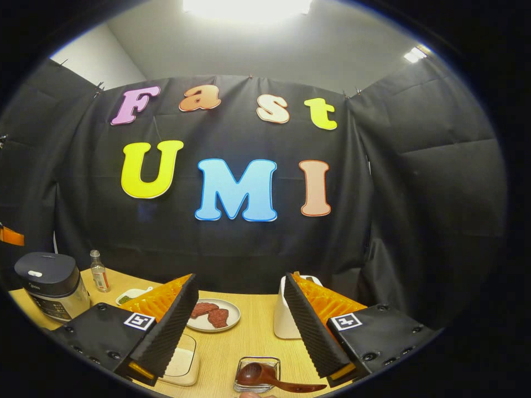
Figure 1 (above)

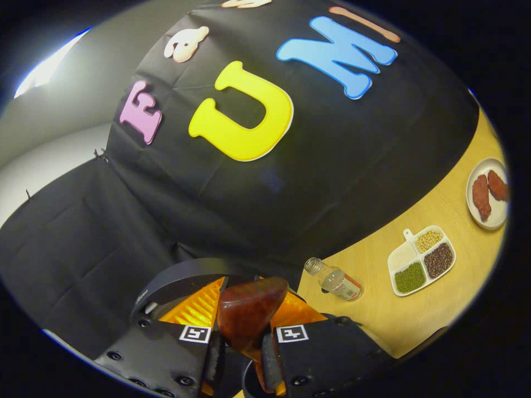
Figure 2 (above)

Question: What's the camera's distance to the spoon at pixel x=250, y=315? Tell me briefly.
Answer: I'd say 5.8 cm.

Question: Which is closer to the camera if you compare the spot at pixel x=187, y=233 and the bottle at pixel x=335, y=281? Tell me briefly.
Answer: The bottle at pixel x=335, y=281 is nearer.

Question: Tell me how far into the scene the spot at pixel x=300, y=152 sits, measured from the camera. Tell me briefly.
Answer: That's 46.8 cm.

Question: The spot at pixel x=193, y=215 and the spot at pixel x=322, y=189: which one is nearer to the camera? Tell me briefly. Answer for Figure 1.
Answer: The spot at pixel x=193, y=215, it seems.

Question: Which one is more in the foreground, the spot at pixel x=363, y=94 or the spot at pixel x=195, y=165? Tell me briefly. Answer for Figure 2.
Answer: The spot at pixel x=363, y=94, I think.

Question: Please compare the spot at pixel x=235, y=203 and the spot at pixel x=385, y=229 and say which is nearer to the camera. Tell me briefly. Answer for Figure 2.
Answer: The closer one is the spot at pixel x=385, y=229.

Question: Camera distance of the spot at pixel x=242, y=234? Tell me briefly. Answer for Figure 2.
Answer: Around 65.2 cm.

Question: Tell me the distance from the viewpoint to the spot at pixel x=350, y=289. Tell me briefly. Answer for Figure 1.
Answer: Looks like 72.9 cm.

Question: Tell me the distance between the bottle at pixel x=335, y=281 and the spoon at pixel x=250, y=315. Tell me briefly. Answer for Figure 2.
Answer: It comes to 34.6 cm.

